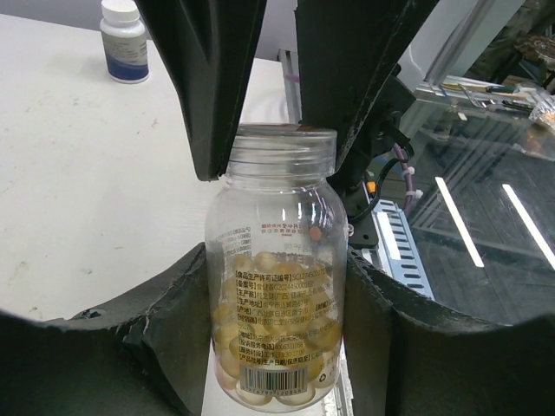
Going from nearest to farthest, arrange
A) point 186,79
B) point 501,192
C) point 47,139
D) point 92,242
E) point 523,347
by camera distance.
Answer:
point 523,347, point 186,79, point 92,242, point 47,139, point 501,192

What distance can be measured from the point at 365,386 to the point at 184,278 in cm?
6.1

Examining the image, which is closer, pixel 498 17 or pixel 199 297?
pixel 199 297

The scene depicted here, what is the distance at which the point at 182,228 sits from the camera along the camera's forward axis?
31.8 centimetres

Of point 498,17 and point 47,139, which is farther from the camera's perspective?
point 498,17

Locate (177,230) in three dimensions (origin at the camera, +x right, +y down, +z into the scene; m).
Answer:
(-0.093, 0.017, 0.315)

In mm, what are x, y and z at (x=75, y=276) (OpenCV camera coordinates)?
(-161, 51, 268)

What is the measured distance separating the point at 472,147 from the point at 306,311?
0.52 metres

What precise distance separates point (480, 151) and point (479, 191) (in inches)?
3.96

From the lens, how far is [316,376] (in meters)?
0.11

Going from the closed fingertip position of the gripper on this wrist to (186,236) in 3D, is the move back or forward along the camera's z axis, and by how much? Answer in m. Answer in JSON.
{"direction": "forward", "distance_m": 0.164}

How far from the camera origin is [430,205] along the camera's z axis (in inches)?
16.31

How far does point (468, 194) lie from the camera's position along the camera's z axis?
0.44 m

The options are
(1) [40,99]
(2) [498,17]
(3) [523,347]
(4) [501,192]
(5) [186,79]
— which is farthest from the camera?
(2) [498,17]

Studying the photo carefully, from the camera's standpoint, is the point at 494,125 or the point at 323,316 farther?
the point at 494,125

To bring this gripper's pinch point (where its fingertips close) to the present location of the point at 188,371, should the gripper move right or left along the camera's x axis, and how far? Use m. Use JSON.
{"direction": "left", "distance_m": 0.026}

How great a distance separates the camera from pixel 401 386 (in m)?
0.07

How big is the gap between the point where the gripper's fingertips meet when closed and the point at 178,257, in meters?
0.17

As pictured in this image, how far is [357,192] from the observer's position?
38.6 cm

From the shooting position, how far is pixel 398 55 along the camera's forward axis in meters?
0.10

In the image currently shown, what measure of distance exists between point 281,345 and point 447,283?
11.58 inches

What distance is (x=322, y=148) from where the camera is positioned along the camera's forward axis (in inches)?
3.92

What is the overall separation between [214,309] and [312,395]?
0.147ft

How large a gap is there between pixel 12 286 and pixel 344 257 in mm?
265

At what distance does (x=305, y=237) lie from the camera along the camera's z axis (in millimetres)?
102

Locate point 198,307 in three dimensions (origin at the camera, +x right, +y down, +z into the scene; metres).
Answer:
(-0.026, 0.031, 0.109)

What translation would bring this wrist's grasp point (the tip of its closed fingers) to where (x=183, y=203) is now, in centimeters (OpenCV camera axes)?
(-9.4, -2.6, 18.7)
